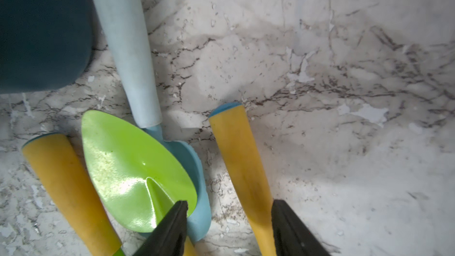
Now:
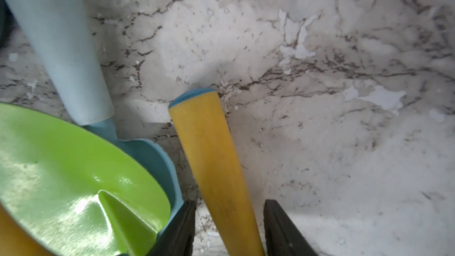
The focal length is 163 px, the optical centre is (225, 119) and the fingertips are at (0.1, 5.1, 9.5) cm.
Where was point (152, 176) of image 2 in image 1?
[185, 171]
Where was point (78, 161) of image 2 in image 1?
[137, 155]
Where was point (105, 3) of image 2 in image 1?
[160, 41]
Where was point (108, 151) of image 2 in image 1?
[157, 148]
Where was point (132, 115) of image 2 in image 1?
[173, 122]
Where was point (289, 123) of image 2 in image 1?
[295, 131]
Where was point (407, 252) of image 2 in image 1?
[398, 246]
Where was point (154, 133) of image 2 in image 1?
[189, 137]
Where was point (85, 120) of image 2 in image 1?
[144, 125]
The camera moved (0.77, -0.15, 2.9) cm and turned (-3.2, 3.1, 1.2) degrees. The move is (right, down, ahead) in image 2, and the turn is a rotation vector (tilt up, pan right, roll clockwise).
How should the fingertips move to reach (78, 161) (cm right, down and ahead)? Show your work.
Same point in image 1: (137, 155)
Lens distortion: small
Corrected for the turn = (137, 155) rotated by (3.2, -3.1, -1.2) degrees = (127, 148)
Disparity in x = 127 - 78 = 49 px
Pixels from centre = 127 - 225 = -98 px
Depth = (focal length * move right - pixels from centre * move ahead) / disparity = (163 * 0.77 - (-98) * 2.9) / 49 = (125.51 - (-284.2)) / 49 = 409.71 / 49 = 8.4 cm
Right of the camera: about -7.6 cm
Down from the camera: about 2.0 cm
Offset = (right, down, depth) - fingertips = (-7.6, 2.0, 8.4) - (0.1, 5.1, 9.5) = (-7.7, -3.1, -1.1) cm
Is that point where the fingertips would close? no
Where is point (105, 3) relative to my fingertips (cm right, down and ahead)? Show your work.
Same point in image 1: (160, 41)
Lens distortion: small
Corrected for the turn = (160, 41) rotated by (3.2, -3.1, -1.2) degrees = (146, 29)
Disparity in x = 146 - 105 = 41 px
Pixels from centre = 146 - 225 = -79 px
Depth = (focal length * move right - pixels from centre * move ahead) / disparity = (163 * 0.77 - (-79) * 2.9) / 41 = (125.51 - (-229.1)) / 41 = 354.61 / 41 = 8.6 cm
Right of the camera: about -6.4 cm
Down from the camera: about -5.8 cm
Offset = (right, down, depth) - fingertips = (-6.4, -5.8, 8.6) - (0.1, 5.1, 9.5) = (-6.5, -10.9, -0.9) cm
Is that point where the fingertips would close? no
